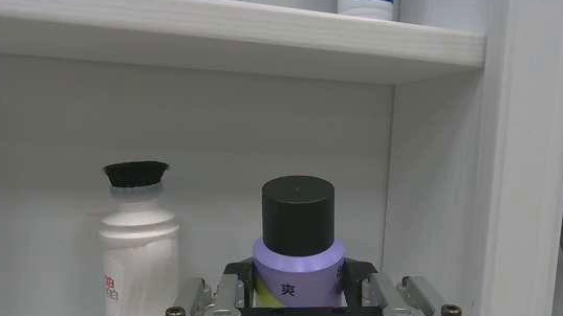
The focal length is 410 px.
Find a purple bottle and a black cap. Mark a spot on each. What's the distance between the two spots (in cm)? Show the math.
Purple bottle: pixel (298, 255), depth ≈ 19.0 cm
Black cap: pixel (134, 174), depth ≈ 20.2 cm
Gap in the image plane ≈ 8.9 cm
Depth gap = 20.2 − 19.0 = 1.2 cm
Distance = √(gap in the image plane² + depth gap²) = √(8.9² + 1.2²) = 9.0 cm
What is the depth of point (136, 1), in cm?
16.6
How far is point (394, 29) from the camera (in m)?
0.20
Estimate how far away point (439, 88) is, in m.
0.25
